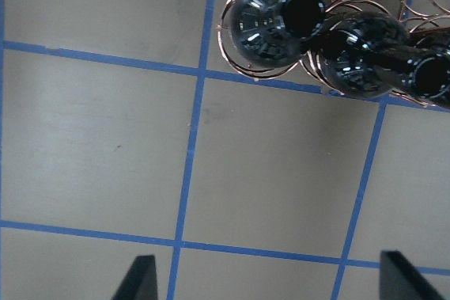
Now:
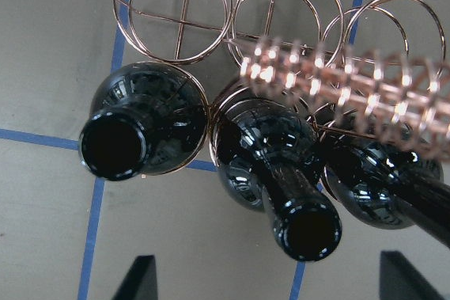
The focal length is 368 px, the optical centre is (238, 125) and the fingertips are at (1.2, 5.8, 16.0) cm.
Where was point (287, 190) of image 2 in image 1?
[402, 57]
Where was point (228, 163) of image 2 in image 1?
[336, 59]
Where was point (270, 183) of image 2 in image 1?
[381, 60]
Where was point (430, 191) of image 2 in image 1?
out of view
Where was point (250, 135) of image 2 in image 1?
[353, 35]
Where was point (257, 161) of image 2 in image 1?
[364, 51]
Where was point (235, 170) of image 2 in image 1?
[342, 63]
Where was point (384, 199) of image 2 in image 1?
out of view
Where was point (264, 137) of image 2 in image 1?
[366, 34]
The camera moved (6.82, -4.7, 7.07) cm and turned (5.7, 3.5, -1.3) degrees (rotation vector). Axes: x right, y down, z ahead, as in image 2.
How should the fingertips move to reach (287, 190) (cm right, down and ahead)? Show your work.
Same point in image 1: (402, 57)
Lens distortion: small
With the camera's turn undone = (402, 57) rotated by (-5.7, -3.5, 1.3) degrees = (375, 99)
Disparity in y = 99 - 190 = -91 px
Pixels from centre = 99 - 125 = -26 px
Depth = (focal length * move down - pixels from centre * move ahead) / disparity = (368 * (-4.7) - (-26) * 7.07) / (-91) = (-1729.6 - (-183.82)) / (-91) = -1545.78 / (-91) = 17.0 cm
Right of the camera = (x - centre x) * depth / focal length = (287 - 238) * 17.0 / 368 = 2.3 cm
Down from the camera = (y - centre y) * depth / focal length = (190 - 125) * 17.0 / 368 = 3.0 cm
Offset = (right, down, depth) - fingertips = (2.3, 3.0, 17.0) - (1.2, 5.8, 16.0) = (1.1, -2.8, 1.0) cm
Between the fingers? no
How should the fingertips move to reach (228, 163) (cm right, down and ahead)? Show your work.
Same point in image 1: (336, 59)
Lens distortion: small
With the camera's turn undone = (336, 59) rotated by (-5.7, -3.5, 1.3) degrees = (312, 99)
Disparity in x = 312 - 228 = 84 px
Pixels from centre = 312 - 238 = 74 px
Depth = (focal length * move right - pixels from centre * move ahead) / disparity = (368 * 6.82 - 74 * 7.07) / 84 = (2509.76 - 523.18) / 84 = 1986.58 / 84 = 23.6 cm
Right of the camera = (x - centre x) * depth / focal length = (228 - 238) * 23.6 / 368 = -0.6 cm
Down from the camera = (y - centre y) * depth / focal length = (163 - 125) * 23.6 / 368 = 2.4 cm
Offset = (right, down, depth) - fingertips = (-0.6, 2.4, 23.6) - (1.2, 5.8, 16.0) = (-1.8, -3.4, 7.6) cm
Between the fingers? no
